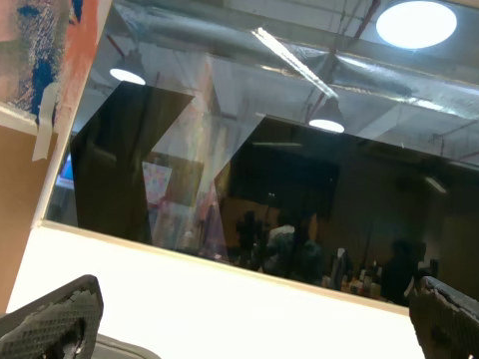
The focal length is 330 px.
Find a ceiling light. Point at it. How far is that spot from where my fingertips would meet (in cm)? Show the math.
Where the fingertips would meet: at (251, 295), depth ~ 9.5 cm
Ceiling light: at (417, 23), depth ~ 92.3 cm
Ahead = object depth - fingertip depth = 92.3 - 9.5 = 82.8 cm
Right of the fingertips ~ 46.9 cm
Down from the fingertips ~ -48.7 cm
Total distance = sqrt(ahead**2 + right**2 + down**2) = sqrt(82.8**2 + 46.9**2 + (-48.7)**2) = 106.9 cm
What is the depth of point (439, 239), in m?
0.893
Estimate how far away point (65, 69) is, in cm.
80.5
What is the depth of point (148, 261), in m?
0.822
